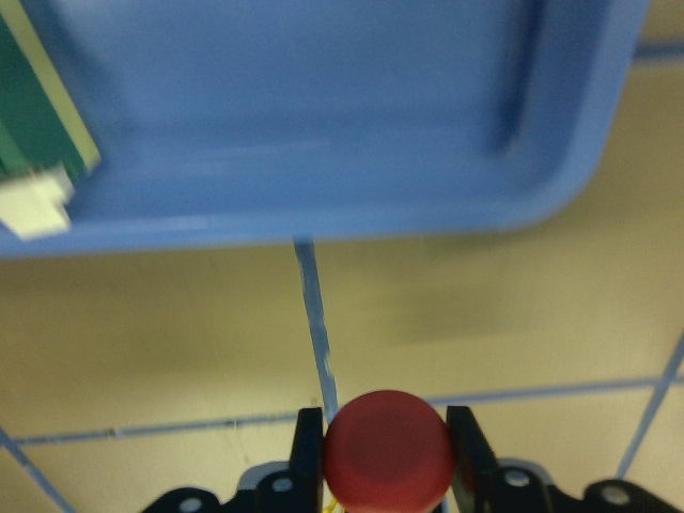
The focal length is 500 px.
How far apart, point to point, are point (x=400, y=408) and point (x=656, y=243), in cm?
Roughly 21.2 centimetres
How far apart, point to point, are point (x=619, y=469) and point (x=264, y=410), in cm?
Roughly 30.9 centimetres
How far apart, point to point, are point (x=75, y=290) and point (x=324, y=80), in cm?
Roughly 18.0 centimetres
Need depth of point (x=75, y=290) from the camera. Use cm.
Roughly 27.4 centimetres
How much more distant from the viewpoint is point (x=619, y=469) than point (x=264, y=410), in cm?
Roughly 7.4 centimetres
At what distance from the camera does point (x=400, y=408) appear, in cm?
Roughly 14.2 centimetres
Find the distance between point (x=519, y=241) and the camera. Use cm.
Roughly 26.8 centimetres
